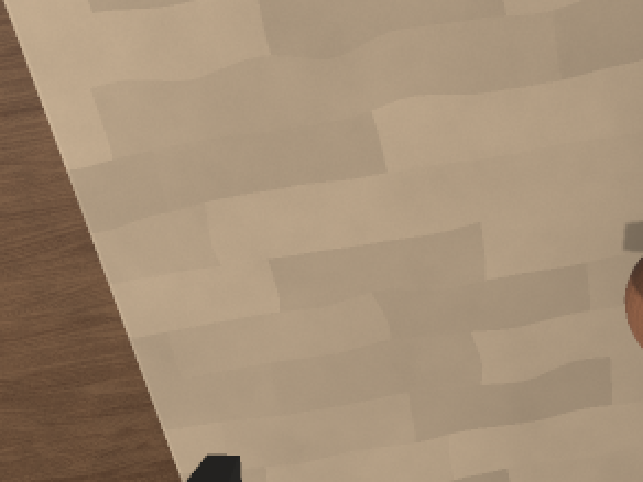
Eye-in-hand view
In this picture, how far from the camera is the spot at column 503, row 401?
25.7 cm from the camera.
In this picture, how far from the camera is the spot at column 144, row 252?
23.8 cm from the camera.
In this picture, how far from the camera is the spot at column 3, row 25?
104.5 cm from the camera.
